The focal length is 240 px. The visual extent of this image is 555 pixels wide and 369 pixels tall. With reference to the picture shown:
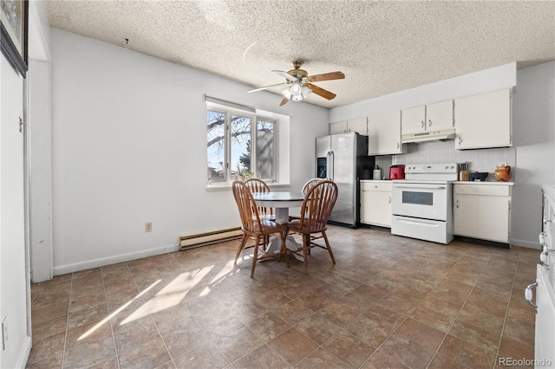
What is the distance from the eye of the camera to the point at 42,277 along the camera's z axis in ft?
7.16

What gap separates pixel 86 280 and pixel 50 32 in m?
2.37

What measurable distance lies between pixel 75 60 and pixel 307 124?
3.60 meters

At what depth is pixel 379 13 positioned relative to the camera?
7.02 ft

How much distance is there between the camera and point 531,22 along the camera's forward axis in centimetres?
226

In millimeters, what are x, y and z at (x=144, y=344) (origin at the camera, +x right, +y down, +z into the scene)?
(-759, 912, 1375)

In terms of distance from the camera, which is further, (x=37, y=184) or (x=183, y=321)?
(x=37, y=184)

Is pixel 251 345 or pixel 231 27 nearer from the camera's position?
pixel 251 345

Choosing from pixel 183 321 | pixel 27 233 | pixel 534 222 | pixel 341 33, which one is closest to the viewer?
pixel 27 233

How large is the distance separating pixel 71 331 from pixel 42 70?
2.23 meters

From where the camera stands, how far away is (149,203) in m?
2.89

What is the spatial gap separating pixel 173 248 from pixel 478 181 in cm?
425

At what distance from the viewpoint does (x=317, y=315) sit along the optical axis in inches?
65.0

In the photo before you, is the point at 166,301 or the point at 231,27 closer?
the point at 166,301

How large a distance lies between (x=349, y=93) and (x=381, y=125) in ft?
2.66

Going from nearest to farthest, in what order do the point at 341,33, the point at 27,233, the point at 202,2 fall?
the point at 27,233 → the point at 202,2 → the point at 341,33

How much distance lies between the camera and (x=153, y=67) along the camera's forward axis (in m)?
2.91

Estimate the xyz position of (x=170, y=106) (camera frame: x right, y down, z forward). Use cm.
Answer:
(-135, -98, 303)

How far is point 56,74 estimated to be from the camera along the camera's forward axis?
91.5 inches

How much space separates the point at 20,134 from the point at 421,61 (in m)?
3.86

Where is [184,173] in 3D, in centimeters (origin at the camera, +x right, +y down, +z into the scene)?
(-123, -14, 318)

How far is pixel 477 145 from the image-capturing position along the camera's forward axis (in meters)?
3.39

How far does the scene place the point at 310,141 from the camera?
195 inches
